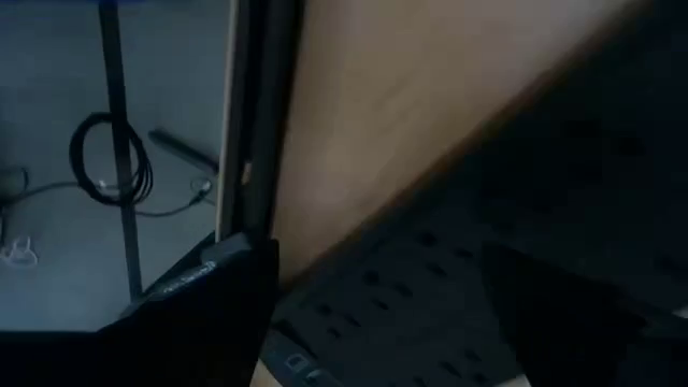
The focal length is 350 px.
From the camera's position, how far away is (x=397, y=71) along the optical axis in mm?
132

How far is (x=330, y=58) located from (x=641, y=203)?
0.118 metres

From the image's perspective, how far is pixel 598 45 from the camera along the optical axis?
110mm

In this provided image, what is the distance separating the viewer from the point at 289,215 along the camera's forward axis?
17.4cm

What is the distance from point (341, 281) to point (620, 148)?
0.119 meters

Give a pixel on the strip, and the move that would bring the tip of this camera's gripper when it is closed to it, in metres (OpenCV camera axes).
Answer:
(409, 312), offset (0.019, 0.034, 0.050)

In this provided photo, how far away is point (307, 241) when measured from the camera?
177 mm

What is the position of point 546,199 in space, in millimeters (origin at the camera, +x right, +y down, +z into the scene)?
(68, 1, 118)

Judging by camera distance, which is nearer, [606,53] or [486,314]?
[606,53]

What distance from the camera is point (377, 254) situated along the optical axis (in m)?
0.153

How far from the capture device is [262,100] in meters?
0.147

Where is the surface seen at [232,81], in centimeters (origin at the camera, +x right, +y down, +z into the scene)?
(-4.9, -5.0, 14.9)

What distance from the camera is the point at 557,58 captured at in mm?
117

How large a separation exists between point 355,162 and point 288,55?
52mm

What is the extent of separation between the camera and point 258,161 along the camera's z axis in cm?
16.0

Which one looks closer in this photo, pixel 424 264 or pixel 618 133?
pixel 618 133

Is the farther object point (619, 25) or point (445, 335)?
point (445, 335)

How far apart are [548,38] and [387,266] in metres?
0.105
